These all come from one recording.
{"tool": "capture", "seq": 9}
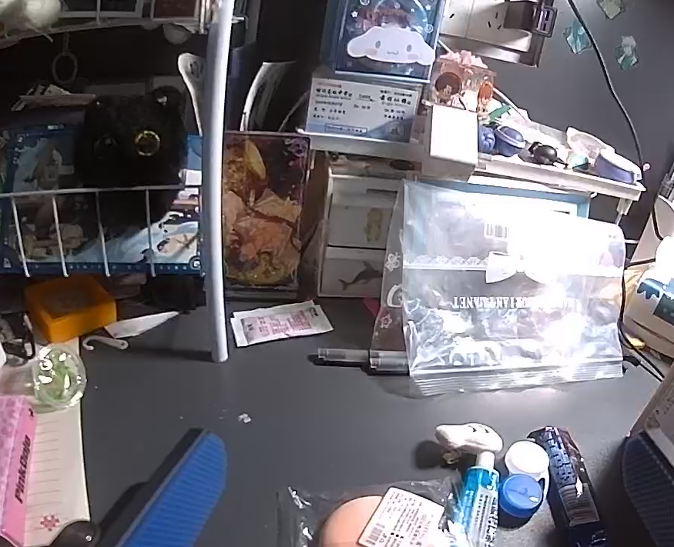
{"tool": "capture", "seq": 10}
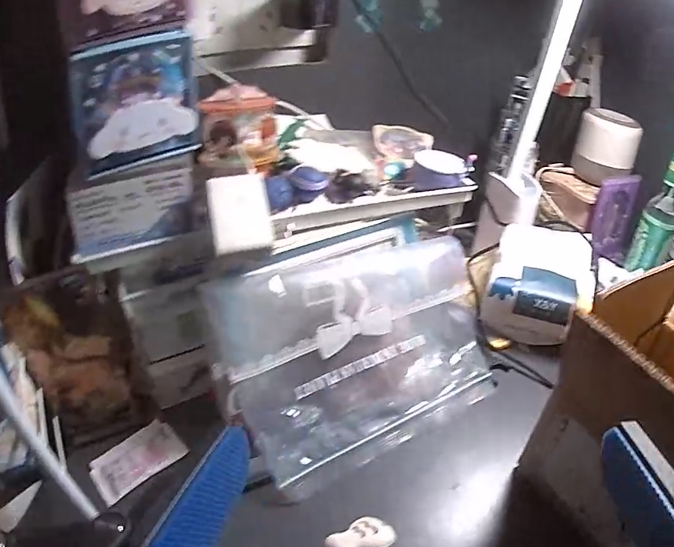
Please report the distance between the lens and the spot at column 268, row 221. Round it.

Around 0.33 m.

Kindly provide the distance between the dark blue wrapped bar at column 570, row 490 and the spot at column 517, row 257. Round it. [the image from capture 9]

Around 0.21 m.

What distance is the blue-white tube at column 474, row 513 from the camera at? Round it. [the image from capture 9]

Around 0.26 m.

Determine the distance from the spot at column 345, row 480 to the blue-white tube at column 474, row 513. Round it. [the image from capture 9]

Around 0.09 m.

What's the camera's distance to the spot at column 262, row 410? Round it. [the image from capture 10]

Around 0.34 m.

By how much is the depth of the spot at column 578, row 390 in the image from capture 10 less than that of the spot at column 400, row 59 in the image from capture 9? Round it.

0.11 m.

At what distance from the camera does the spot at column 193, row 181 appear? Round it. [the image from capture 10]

Around 0.33 m.

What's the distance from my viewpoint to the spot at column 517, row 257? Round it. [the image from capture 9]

Around 0.39 m.

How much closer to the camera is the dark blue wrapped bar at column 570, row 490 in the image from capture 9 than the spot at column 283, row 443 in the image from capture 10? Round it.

0.07 m.

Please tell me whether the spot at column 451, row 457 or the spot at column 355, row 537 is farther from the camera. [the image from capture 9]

The spot at column 451, row 457.

